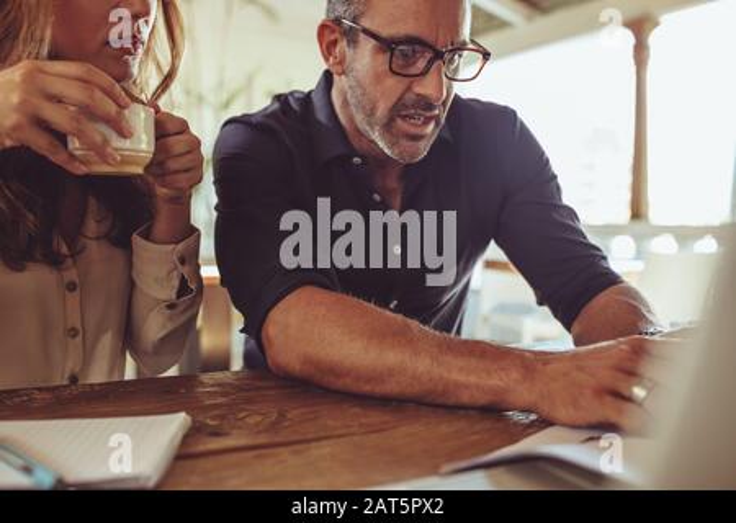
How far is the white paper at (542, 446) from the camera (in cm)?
59.2
